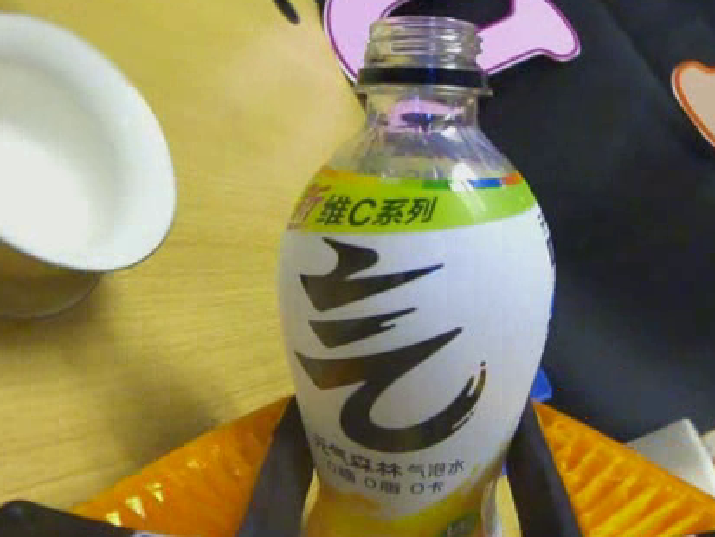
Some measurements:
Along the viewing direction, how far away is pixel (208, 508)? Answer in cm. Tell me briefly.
Measured from the camera, pixel (208, 508) is 10.3 cm away.

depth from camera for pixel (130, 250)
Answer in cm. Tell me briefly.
The camera depth at pixel (130, 250) is 16.6 cm.

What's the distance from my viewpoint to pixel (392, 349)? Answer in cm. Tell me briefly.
The image puts pixel (392, 349) at a depth of 10.8 cm.

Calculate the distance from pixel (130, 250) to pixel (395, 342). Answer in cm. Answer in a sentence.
The real-world distance between pixel (130, 250) and pixel (395, 342) is approximately 10.1 cm.

